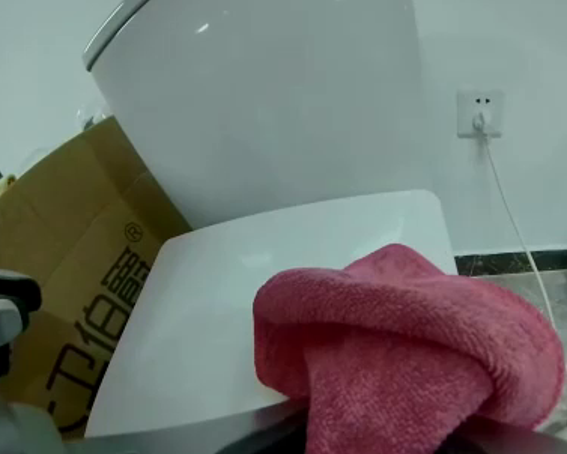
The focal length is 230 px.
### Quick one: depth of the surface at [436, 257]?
About 12.6 cm from the camera.

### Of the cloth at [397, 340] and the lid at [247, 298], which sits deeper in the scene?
I'd go with the lid.

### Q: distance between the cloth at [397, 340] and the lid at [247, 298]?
I get 14.5 cm.

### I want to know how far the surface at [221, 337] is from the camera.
Approximately 17.1 cm.

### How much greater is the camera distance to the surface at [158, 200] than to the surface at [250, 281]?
Around 25.9 cm deeper.

